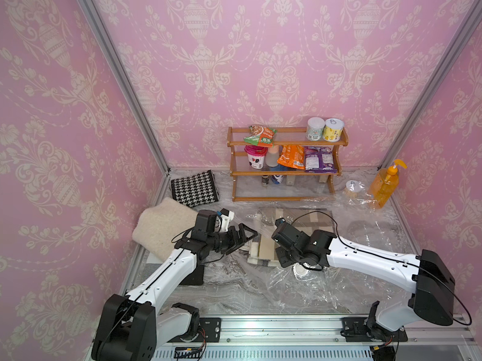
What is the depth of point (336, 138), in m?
0.913
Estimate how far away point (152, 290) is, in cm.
46.0
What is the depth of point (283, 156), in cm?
100.7
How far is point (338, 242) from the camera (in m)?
0.544
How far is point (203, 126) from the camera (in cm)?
105.6
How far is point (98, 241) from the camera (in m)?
0.771
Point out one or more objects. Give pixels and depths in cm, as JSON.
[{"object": "black white houndstooth scarf", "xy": [198, 189], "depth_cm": 108.6}, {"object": "pink lid yogurt cup", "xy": [256, 154], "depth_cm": 96.6}, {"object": "purple snack bag", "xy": [319, 159], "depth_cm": 101.5}, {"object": "wooden three-tier shelf", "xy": [255, 151], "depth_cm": 95.2}, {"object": "small white bottle on shelf", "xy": [272, 154], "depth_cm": 98.0}, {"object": "green white cup can", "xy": [314, 133], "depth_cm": 89.9}]
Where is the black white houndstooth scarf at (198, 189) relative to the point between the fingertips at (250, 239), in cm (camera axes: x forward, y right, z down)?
26.8, -26.4, -18.1
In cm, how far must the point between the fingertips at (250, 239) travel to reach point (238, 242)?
10.0
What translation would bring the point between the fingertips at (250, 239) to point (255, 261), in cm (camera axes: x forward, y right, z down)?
6.6, 1.4, 9.9
